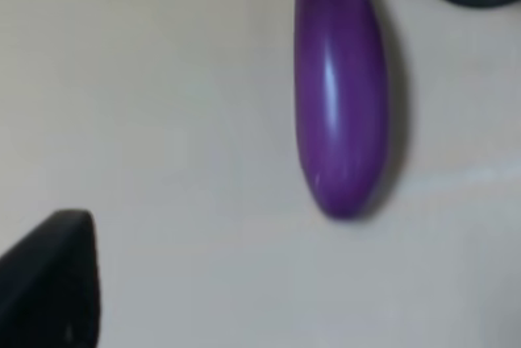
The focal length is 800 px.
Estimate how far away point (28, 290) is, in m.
0.094
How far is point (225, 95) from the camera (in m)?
0.430
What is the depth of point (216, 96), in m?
0.429
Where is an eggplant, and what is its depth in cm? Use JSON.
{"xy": [340, 77], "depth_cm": 39.5}
